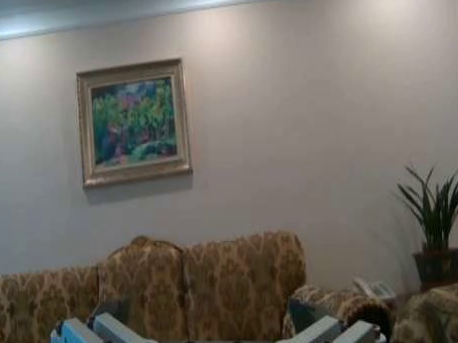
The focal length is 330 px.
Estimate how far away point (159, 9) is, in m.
2.49
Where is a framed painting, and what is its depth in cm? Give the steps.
Position in the image: (134, 120)
Endpoints: (79, 127), (186, 117)
Apparent span = sqrt((186 - 79)^2 + (127 - 117)^2) = 107 px
Physical span ≈ 77.2 cm
Depth = focal length * physical span / apparent span = 330 * 77.2 / 107 = 238.1 cm
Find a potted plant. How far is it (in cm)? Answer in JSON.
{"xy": [439, 224], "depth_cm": 207.6}
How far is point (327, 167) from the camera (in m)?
2.36
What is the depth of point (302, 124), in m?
2.39
